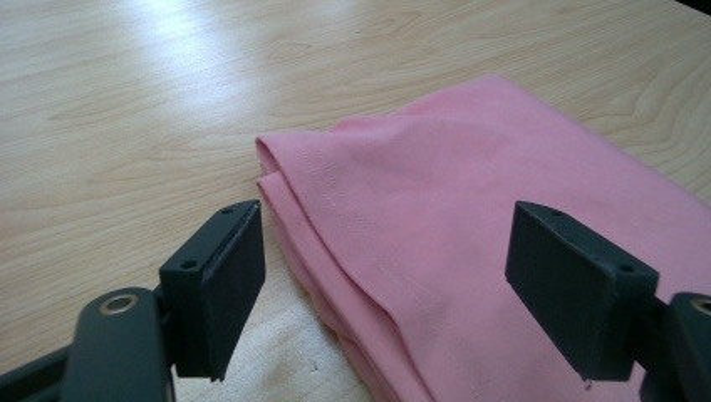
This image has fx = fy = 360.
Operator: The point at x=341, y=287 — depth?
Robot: 120 millimetres
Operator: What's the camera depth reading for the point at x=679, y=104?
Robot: 231 millimetres
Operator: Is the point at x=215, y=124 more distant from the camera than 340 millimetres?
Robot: no
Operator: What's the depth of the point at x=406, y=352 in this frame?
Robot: 109 millimetres
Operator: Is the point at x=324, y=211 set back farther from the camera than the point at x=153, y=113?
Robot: no
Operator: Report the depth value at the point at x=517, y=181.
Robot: 156 millimetres
